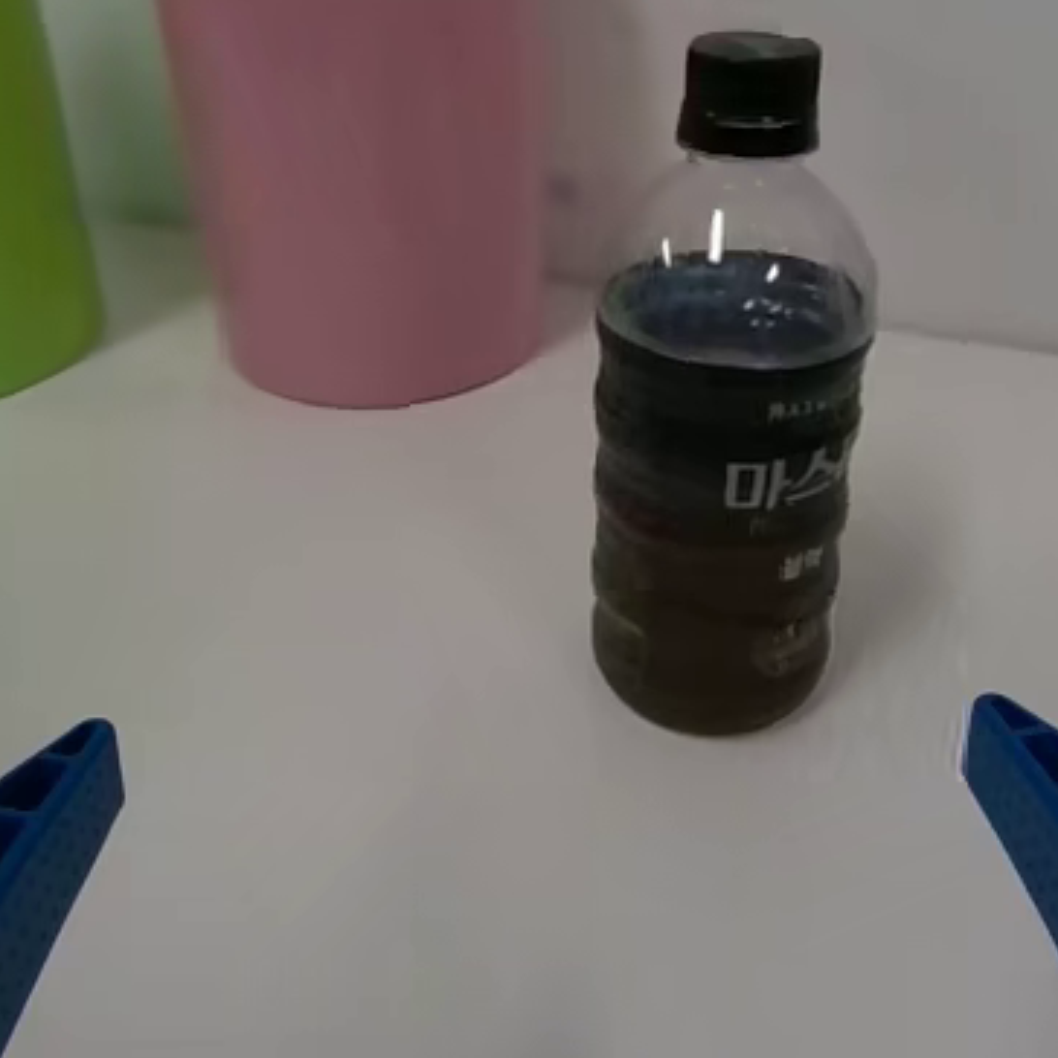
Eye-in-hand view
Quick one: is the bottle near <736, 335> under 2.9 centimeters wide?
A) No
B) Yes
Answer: A
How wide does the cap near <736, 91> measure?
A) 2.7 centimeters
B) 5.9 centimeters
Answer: A
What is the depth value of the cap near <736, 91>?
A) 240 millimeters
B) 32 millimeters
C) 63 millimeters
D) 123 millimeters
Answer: A
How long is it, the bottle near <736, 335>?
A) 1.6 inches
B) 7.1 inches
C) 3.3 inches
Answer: B
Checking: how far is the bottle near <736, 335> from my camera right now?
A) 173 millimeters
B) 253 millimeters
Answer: B
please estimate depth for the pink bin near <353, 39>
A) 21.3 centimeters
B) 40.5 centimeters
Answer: B
